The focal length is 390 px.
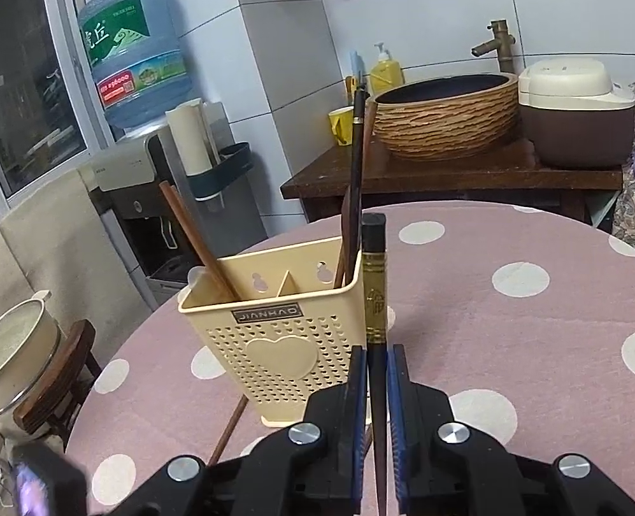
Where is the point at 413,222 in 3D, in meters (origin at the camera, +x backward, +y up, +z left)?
(-0.618, 0.058, -0.153)

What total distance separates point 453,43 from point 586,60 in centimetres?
48.4

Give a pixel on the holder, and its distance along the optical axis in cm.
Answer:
(274, 337), 28.2 cm

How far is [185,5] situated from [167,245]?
68.2 cm

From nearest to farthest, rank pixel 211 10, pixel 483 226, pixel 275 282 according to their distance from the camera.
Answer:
1. pixel 275 282
2. pixel 483 226
3. pixel 211 10

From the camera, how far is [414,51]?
1.049 meters

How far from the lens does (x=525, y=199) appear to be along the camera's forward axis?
28.65 inches

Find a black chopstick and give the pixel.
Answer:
(374, 286)

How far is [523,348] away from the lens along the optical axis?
0.335 m

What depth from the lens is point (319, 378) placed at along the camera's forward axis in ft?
0.996

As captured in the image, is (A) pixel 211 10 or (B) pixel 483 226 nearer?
(B) pixel 483 226

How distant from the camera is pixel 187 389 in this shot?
44.0 centimetres

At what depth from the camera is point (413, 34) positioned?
1020 mm

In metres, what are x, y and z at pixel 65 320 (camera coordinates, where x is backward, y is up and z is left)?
(-0.952, -0.176, 0.738)

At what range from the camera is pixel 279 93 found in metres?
0.974

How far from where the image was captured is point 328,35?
3.731 feet

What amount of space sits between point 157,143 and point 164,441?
0.696 metres

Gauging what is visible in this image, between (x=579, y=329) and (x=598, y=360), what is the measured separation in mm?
46

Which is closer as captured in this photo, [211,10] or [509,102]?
[509,102]
